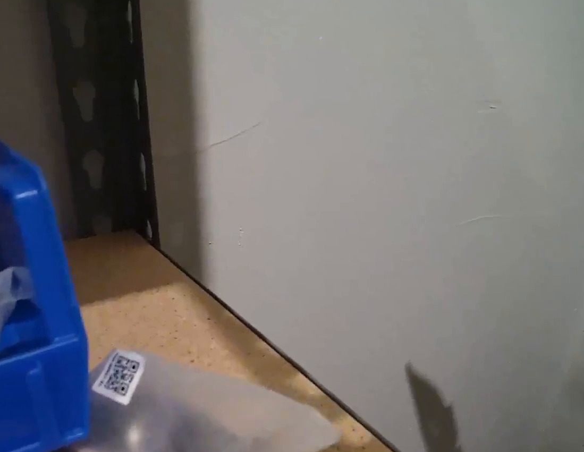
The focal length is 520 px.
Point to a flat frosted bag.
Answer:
(202, 412)

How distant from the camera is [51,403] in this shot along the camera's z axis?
0.11m

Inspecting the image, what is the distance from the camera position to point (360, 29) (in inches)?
15.46

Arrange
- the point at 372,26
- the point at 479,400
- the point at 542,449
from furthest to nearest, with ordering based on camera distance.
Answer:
the point at 542,449, the point at 479,400, the point at 372,26

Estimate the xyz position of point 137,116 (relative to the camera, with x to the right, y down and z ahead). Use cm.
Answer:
(-8.0, -6.0, 27.7)

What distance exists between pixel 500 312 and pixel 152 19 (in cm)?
50.2

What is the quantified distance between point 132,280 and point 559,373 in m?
0.74

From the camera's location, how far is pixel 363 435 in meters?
0.14

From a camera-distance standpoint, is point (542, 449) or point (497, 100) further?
point (542, 449)

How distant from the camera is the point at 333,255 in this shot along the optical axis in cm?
44.3

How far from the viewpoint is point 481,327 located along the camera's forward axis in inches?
23.90

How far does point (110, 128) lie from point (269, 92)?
0.391ft

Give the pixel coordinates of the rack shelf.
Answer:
(313, 406)

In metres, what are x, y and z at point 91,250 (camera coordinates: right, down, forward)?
(-0.108, 0.010, 0.274)

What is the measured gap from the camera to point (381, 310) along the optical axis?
0.50 m

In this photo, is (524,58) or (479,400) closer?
(524,58)

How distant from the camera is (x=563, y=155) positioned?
1.927 feet

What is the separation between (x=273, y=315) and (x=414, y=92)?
0.21 metres

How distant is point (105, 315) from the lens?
0.682ft
